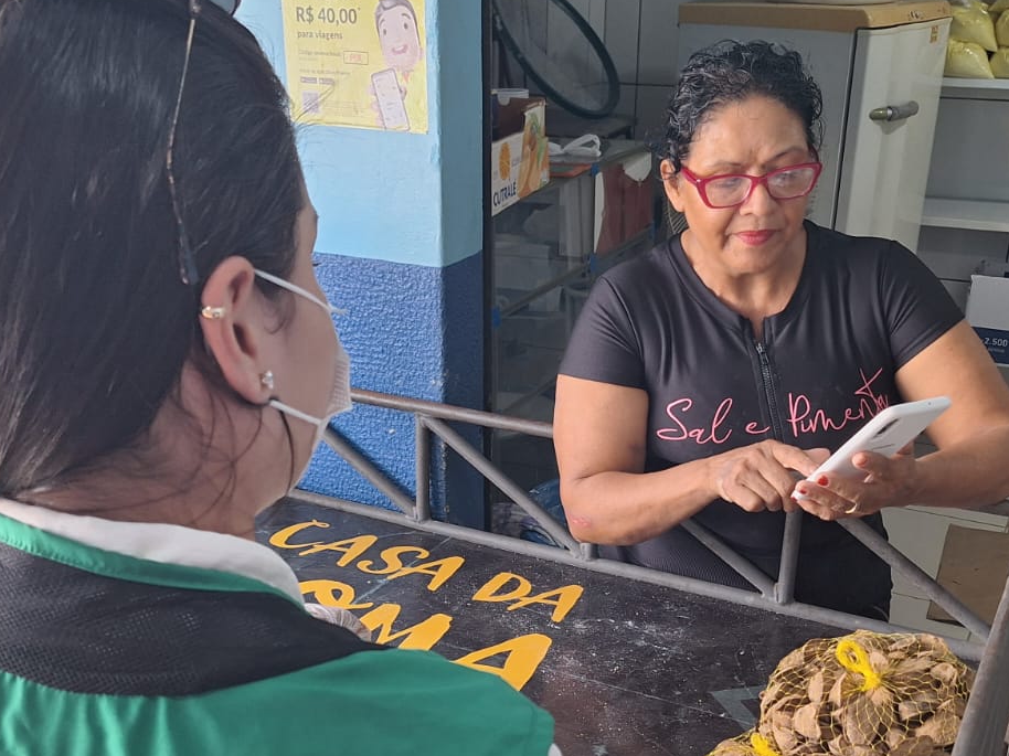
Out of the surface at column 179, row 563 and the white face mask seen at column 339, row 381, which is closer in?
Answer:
surface at column 179, row 563
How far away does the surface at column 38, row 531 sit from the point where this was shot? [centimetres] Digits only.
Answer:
62.1
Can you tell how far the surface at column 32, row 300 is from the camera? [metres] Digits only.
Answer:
0.597
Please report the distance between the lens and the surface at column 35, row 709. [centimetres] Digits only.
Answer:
60.2
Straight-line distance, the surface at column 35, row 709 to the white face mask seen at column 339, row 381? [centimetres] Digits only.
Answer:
24.8
